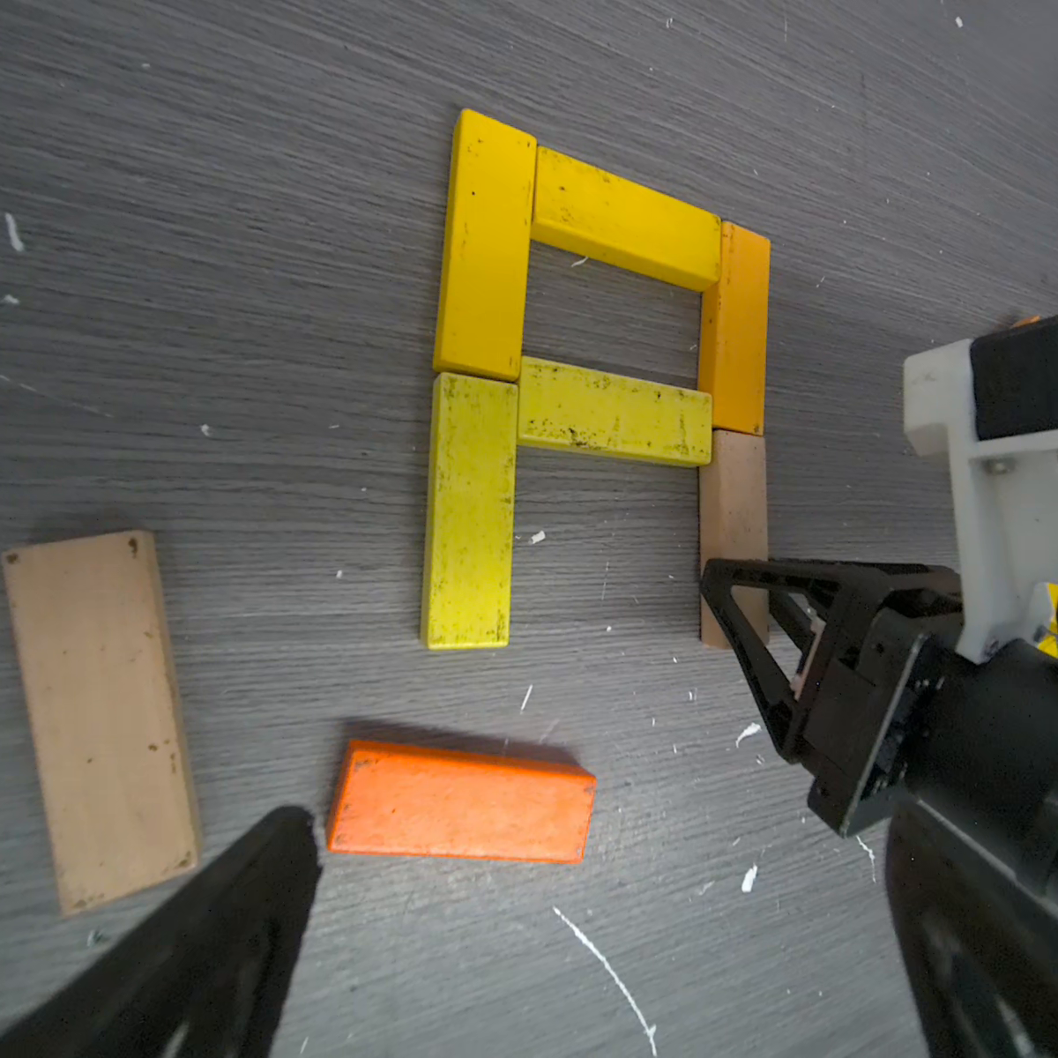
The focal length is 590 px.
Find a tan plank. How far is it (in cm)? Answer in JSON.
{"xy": [85, 589], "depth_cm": 15.5}
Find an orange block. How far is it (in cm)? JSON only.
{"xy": [425, 802], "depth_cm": 19.1}
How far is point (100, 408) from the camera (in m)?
0.171
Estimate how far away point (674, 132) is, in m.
0.280
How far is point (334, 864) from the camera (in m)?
0.190
